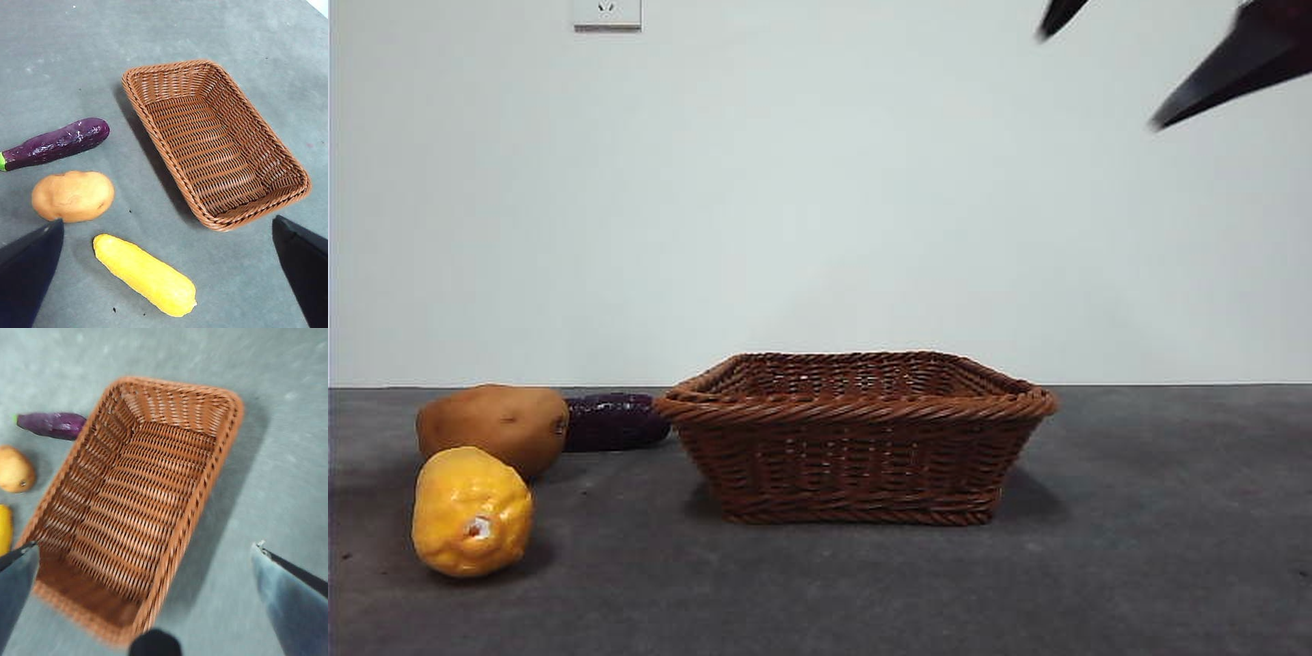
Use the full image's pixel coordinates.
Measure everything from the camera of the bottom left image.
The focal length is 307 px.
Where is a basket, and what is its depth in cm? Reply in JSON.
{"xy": [139, 499], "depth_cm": 39.4}
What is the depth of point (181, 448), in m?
0.405
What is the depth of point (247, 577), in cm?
32.6
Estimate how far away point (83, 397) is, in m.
0.519
